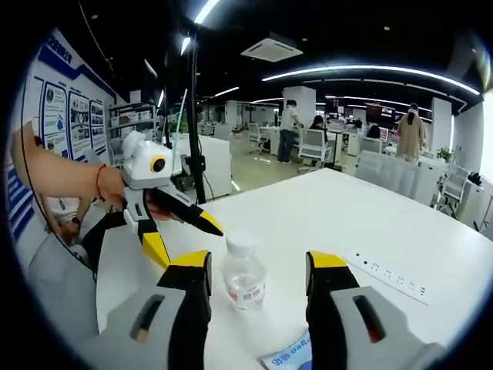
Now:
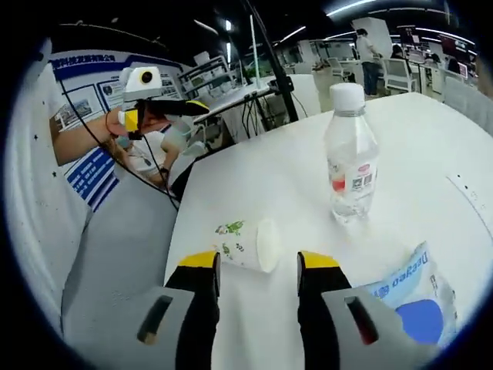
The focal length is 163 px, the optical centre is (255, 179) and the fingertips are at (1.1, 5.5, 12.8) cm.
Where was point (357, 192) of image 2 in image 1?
[247, 300]
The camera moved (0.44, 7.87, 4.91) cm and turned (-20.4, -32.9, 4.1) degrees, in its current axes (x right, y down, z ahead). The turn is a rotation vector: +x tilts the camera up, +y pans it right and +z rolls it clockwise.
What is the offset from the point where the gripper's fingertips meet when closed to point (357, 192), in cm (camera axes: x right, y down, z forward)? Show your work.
Same point in image 1: (247, 300)
Lens distortion: too large to triangulate
Depth by eye ≈ 14.4 cm
Right of the camera ≈ 10.5 cm
Down from the camera ≈ 1.3 cm
Offset = (right, down, depth) − fingertips = (10.5, 1.3, 14.4) − (1.1, 5.5, 12.8) = (9.4, -4.2, 1.6) cm
If I closed now, would that point be between the fingertips? no
